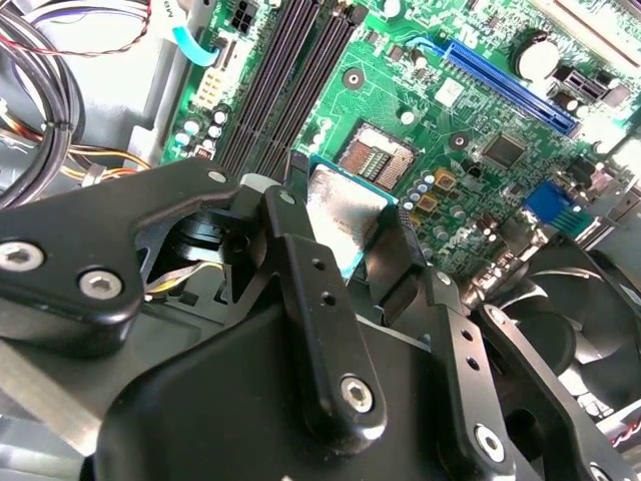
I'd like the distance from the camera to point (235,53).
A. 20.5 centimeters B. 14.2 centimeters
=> A
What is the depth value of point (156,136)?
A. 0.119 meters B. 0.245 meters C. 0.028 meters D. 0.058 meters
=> B
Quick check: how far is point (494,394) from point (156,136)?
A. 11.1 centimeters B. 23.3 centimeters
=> B
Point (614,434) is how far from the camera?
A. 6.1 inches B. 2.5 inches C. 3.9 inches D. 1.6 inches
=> A
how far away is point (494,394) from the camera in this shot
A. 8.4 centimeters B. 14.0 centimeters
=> A
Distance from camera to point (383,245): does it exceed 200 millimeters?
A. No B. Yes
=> A
